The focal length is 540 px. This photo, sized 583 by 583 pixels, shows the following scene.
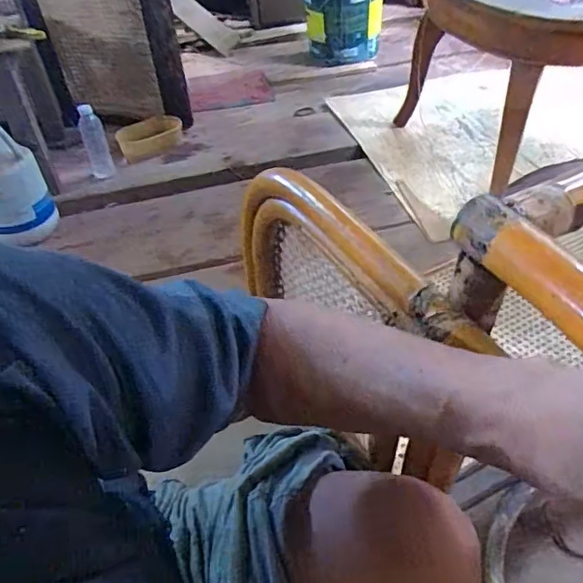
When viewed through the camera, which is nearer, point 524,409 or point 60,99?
point 524,409

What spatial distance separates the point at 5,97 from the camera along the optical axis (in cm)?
128.6

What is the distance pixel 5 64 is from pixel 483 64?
1502mm

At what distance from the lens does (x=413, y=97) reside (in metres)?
1.518

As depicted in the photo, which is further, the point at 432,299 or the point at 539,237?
the point at 432,299

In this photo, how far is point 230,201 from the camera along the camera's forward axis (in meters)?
1.402

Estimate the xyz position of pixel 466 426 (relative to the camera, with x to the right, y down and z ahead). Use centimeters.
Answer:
(7.9, 6.1, 24.2)

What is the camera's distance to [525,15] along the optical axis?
1073 millimetres

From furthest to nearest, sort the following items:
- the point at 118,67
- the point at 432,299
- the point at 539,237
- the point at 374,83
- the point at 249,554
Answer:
1. the point at 374,83
2. the point at 118,67
3. the point at 249,554
4. the point at 432,299
5. the point at 539,237

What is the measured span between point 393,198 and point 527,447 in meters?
1.160

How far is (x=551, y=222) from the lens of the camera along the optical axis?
30.4 centimetres

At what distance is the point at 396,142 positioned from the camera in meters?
1.524

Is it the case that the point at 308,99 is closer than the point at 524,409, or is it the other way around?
the point at 524,409

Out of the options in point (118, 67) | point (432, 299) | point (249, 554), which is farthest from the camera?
point (118, 67)

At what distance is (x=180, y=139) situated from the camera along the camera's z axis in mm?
1590

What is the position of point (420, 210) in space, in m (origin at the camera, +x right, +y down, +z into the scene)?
(0.312, -0.194, 1.299)

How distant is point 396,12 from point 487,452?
106.30 inches

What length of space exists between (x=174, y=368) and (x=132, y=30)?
1.559m

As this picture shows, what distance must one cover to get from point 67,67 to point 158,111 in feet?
0.951

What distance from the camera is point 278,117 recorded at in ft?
5.594

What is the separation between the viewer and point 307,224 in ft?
1.454

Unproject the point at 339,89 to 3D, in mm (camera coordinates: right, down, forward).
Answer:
(163, -679, 1820)

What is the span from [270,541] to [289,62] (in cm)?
197.5
